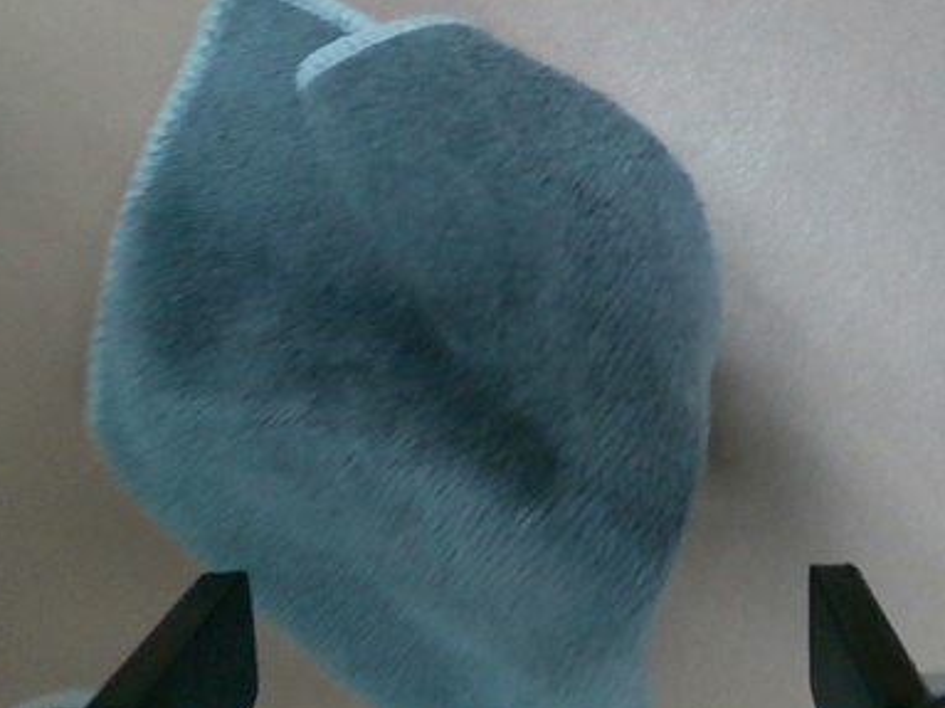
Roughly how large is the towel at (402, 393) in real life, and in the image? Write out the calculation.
True size ~ 15.4 cm
Edges: (324, 665), (504, 44)
Apparent size = sqrt((504 - 324)**2 + (665 - 44)**2) = 647 px
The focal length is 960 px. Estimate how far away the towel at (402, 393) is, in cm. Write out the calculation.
Distance from the camera = focal length * true size / apparent size = 960 * 15.4 / 647 = 22.9 cm
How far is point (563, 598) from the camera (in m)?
0.18
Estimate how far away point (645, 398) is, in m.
0.18
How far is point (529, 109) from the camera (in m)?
0.20
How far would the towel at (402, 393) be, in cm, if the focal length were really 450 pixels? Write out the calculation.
Distance from the camera = focal length * true size / apparent size = 450 * 15.4 / 647 = 10.7 cm
